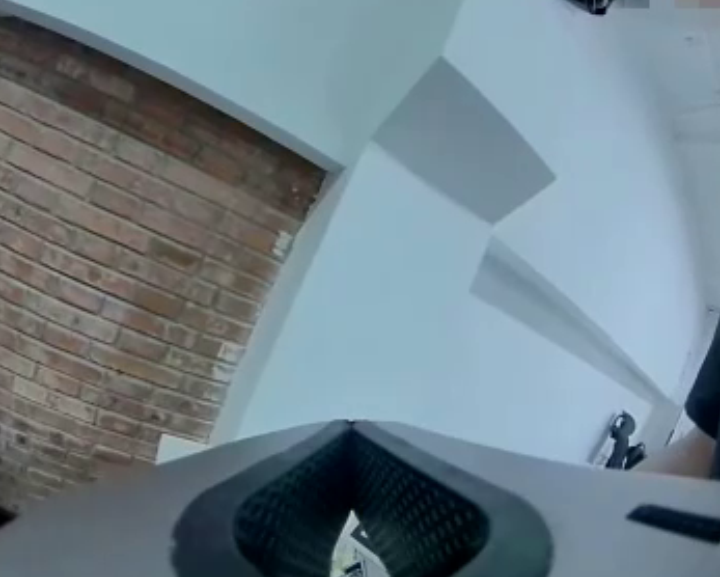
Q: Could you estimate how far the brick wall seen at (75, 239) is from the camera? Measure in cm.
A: The brick wall seen at (75, 239) sits about 53.3 centimetres away.
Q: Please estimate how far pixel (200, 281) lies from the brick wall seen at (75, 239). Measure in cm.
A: Approximately 30.1 centimetres.
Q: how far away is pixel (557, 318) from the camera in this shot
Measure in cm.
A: Its depth is about 131.8 centimetres.
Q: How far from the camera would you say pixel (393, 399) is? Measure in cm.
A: 77.2 centimetres.
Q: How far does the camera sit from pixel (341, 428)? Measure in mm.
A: 102 millimetres, roughly.
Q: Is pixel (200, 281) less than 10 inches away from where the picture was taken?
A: No.
